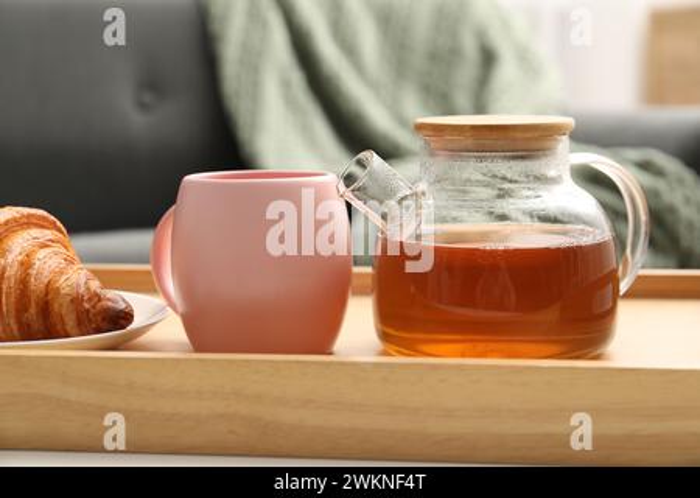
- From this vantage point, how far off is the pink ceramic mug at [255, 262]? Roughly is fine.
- It's 99 cm away.
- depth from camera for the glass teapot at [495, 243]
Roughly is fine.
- About 99 cm.
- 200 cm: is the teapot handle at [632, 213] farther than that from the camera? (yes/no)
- No
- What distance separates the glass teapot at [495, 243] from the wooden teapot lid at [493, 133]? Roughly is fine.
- The distance is about 6 cm.
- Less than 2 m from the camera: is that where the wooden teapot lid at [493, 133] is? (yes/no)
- Yes
